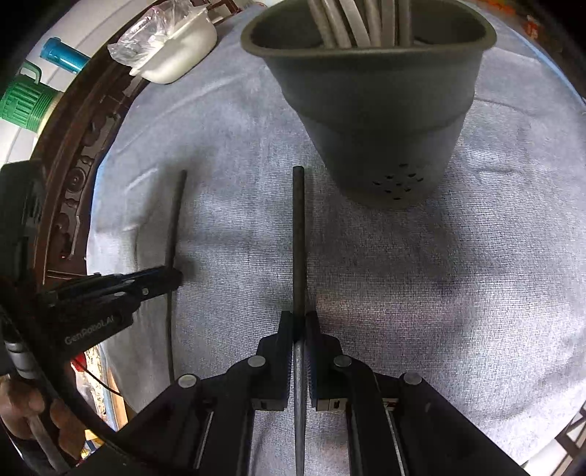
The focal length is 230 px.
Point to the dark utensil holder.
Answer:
[370,121]

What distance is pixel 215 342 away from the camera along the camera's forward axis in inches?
6.09

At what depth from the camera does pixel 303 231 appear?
0.14 m

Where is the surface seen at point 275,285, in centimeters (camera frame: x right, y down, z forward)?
(-1.3, 1.7, 14.1)

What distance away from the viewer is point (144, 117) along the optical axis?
28.1cm

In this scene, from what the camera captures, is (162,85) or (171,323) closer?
(171,323)

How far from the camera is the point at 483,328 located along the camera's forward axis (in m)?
0.09

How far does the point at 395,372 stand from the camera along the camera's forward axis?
4.23 inches

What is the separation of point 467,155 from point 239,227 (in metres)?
0.17

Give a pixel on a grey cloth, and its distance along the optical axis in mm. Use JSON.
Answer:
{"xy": [439, 293], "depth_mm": 105}

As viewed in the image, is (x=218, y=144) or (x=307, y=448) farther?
(x=218, y=144)

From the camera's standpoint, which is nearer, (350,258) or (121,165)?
(350,258)

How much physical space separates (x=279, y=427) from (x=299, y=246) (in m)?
0.13

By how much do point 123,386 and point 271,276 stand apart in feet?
0.98

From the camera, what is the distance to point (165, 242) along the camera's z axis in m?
0.19

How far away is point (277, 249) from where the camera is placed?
14.4cm

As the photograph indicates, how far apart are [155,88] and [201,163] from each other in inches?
13.99

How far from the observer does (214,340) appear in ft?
0.51

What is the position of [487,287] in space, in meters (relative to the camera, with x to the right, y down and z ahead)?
(0.109, 0.016, 0.093)
